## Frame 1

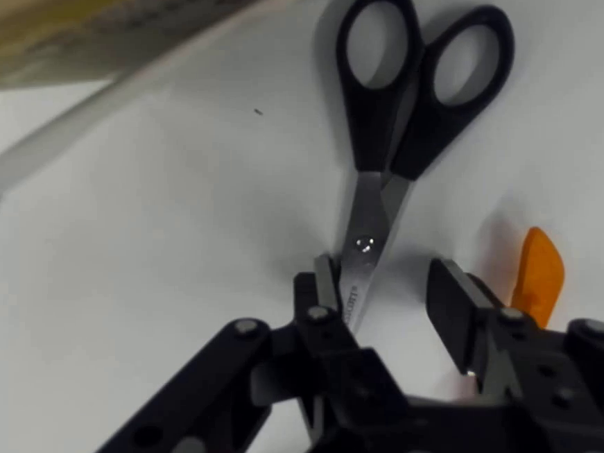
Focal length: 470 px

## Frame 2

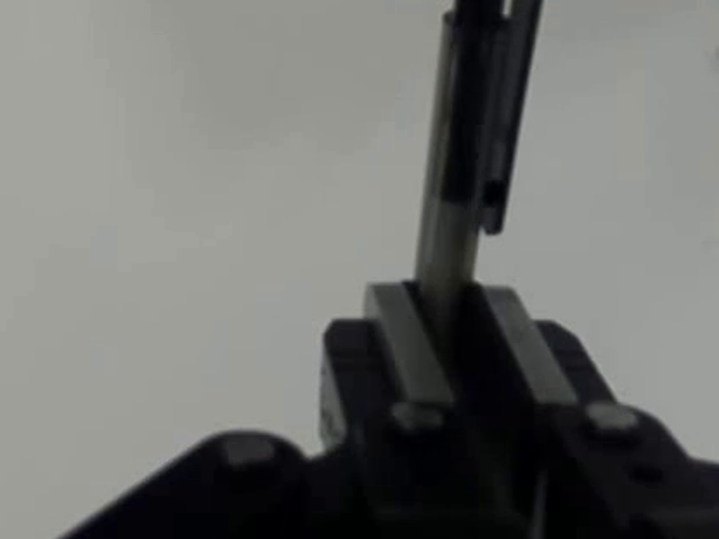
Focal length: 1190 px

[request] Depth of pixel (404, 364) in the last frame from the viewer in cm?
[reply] 14.1 cm.
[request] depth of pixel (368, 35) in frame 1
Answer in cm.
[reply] 14.2 cm.
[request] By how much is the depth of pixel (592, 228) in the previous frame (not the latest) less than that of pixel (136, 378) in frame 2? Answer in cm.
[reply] 25.0 cm.
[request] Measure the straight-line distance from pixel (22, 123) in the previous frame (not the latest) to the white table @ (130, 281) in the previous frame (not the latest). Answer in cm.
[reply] 6.2 cm.
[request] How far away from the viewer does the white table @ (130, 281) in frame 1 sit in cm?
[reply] 16.7 cm.
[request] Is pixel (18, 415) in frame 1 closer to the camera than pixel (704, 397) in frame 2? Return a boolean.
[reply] True
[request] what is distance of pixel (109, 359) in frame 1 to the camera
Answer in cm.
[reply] 17.8 cm.
